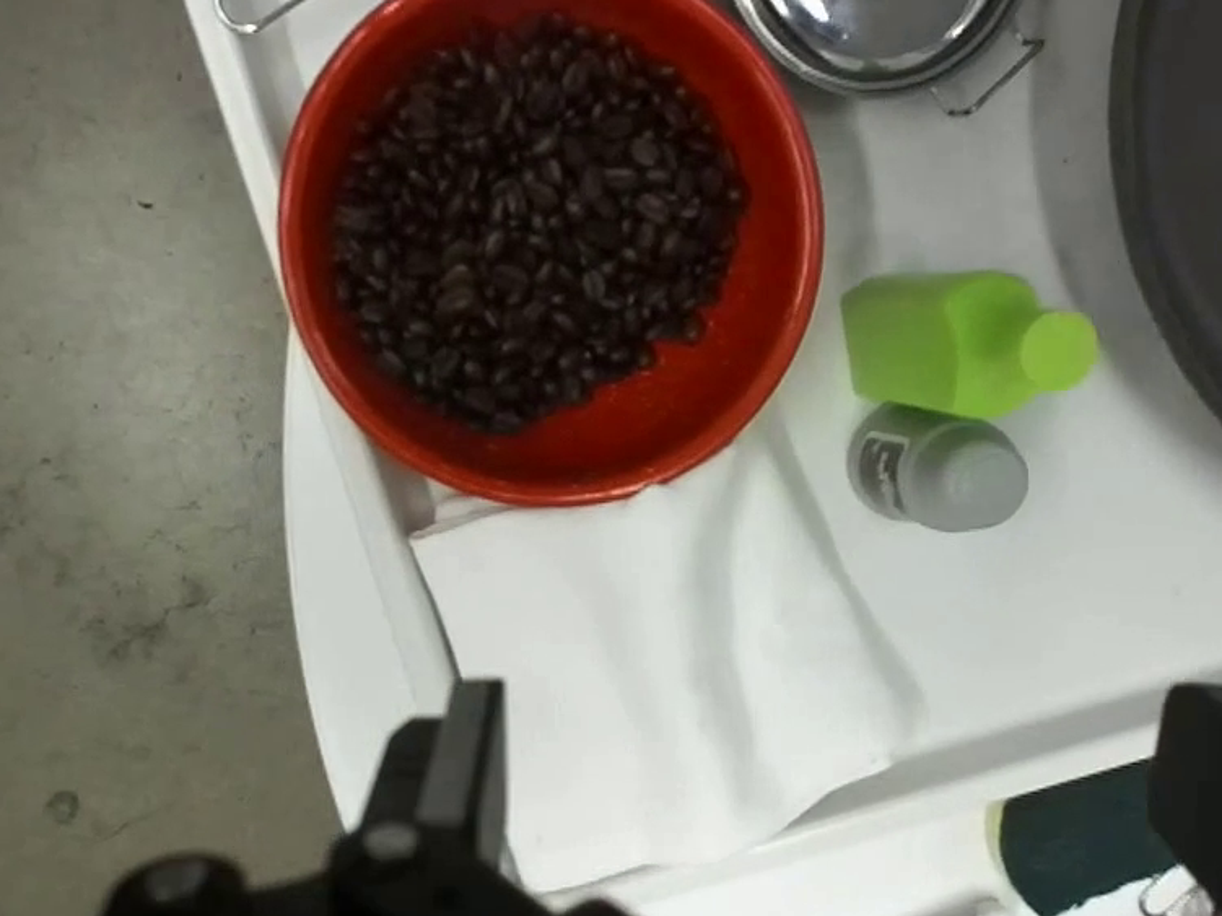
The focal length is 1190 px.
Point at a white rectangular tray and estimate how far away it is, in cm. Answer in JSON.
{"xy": [1071, 584], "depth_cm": 44.9}
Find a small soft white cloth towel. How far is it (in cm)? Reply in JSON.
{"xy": [680, 685], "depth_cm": 41.4}
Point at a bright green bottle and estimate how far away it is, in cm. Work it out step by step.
Pixel: (967, 342)
Edge pixels: (967, 273), (973, 420)
Apparent size = sqrt((973 - 967)^2 + (420 - 273)^2) = 147 px
True size: about 4.2 cm
Distance = focal length * true size / apparent size = 1190 * 4.2 / 147 = 34.0 cm
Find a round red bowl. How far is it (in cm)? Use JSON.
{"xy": [715, 389], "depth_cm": 39.1}
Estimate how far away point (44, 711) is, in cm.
122.1
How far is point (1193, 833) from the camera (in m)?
0.151
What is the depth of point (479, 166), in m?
0.379
